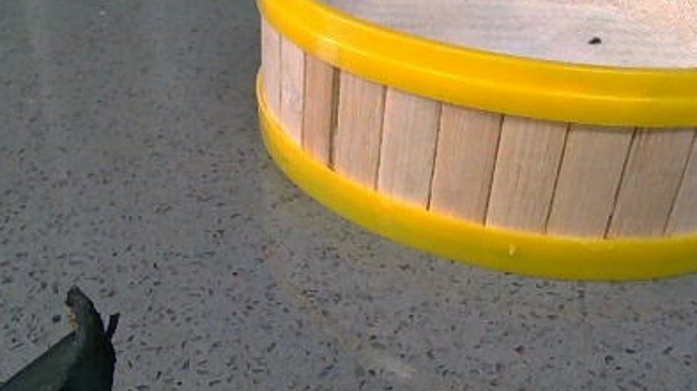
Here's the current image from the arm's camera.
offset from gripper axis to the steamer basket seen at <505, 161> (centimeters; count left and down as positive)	(-3.9, 2.2)
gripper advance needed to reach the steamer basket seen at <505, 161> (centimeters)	10.1
